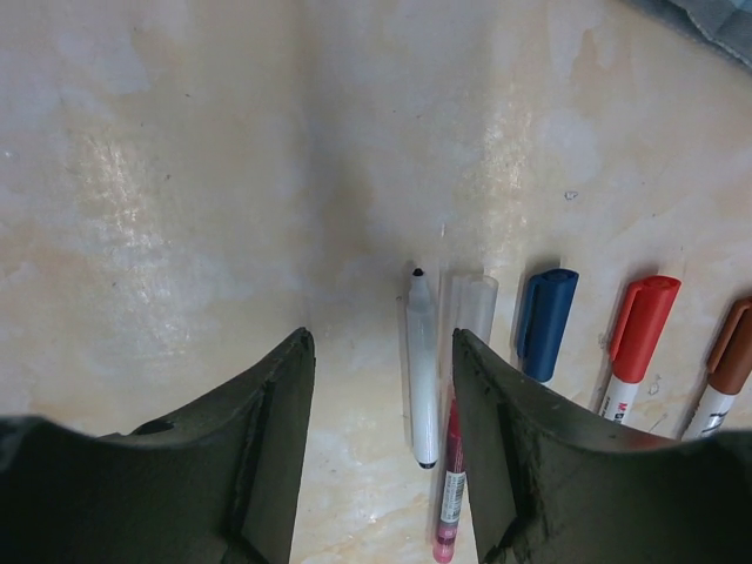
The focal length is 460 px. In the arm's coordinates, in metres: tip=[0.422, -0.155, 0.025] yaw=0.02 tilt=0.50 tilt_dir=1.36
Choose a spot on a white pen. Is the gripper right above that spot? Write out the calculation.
White pen: at (421, 314)
Where the gripper would land: (382, 331)
Offset right in the image ≈ 0.013 m
Offset up in the image ≈ 0.006 m
Image right, in the arm's axes = (cos(yaw), sin(yaw)) = (cos(0.02), sin(0.02)) = (1.000, 0.020)
Image up, in the arm's axes = (-sin(yaw), cos(yaw)) = (-0.020, 1.000)
Move = offset right × image right + offset up × image up = 0.013 × (1.000, 0.020) + 0.006 × (-0.020, 1.000) = (0.013, 0.006) m
Target = tip + move = (0.422, -0.155) + (0.013, 0.006) = (0.435, -0.149) m
Length of the move = √(0.013² + 0.006²) = 0.014 m
Lined up (within 0.02 m)? 0.014 < 0.02, so yes
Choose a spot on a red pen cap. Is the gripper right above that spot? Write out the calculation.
Red pen cap: at (649, 300)
Where the gripper would land: (382, 331)
Offset right in the image ≈ 0.091 m
Offset up in the image ≈ 0.009 m
Image right, in the arm's axes = (cos(yaw), sin(yaw)) = (cos(0.02), sin(0.02)) = (1.000, 0.020)
Image up, in the arm's axes = (-sin(yaw), cos(yaw)) = (-0.020, 1.000)
Move = offset right × image right + offset up × image up = 0.091 × (1.000, 0.020) + 0.009 × (-0.020, 1.000) = (0.091, 0.011) m
Target = tip + move = (0.422, -0.155) + (0.091, 0.011) = (0.513, -0.144) m
Length of the move = √(0.091² + 0.011²) = 0.092 m
Lined up (within 0.02 m)? 0.092 ≥ 0.02, so no
